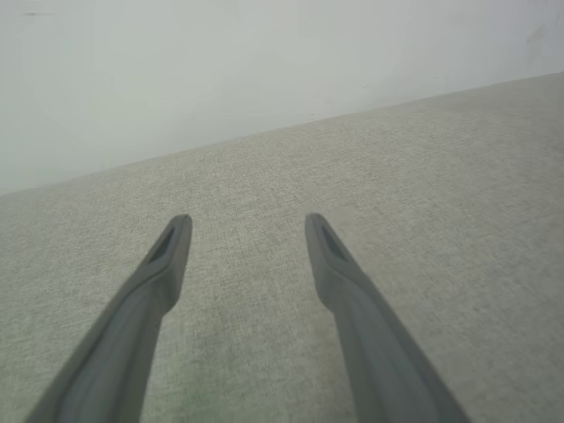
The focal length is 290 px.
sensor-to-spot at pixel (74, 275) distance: 16.9 centimeters.
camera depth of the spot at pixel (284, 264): 16.3 centimeters.
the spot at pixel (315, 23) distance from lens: 43.2 centimeters.
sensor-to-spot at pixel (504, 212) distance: 18.0 centimeters.
